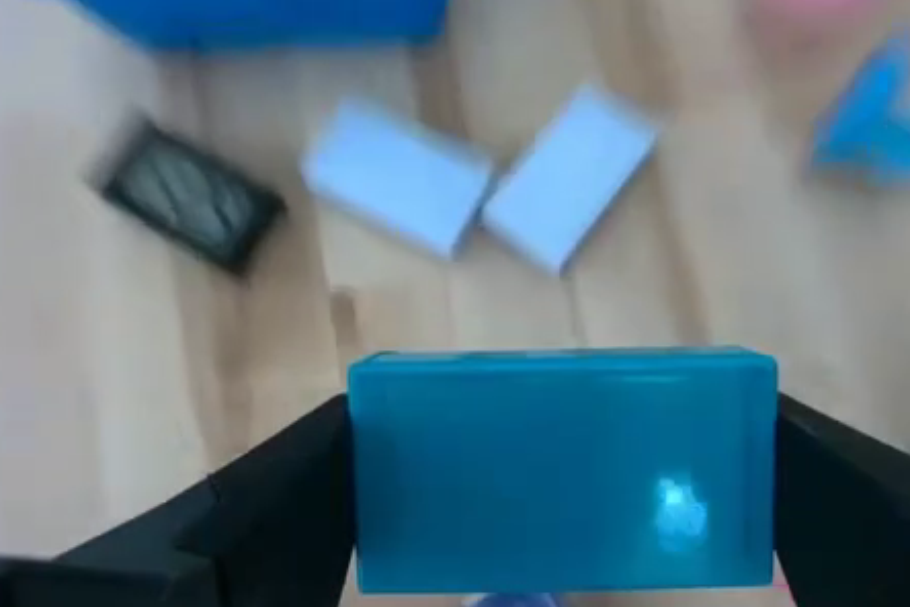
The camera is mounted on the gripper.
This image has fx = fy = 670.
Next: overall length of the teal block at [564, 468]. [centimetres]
It comes to about 6 centimetres.
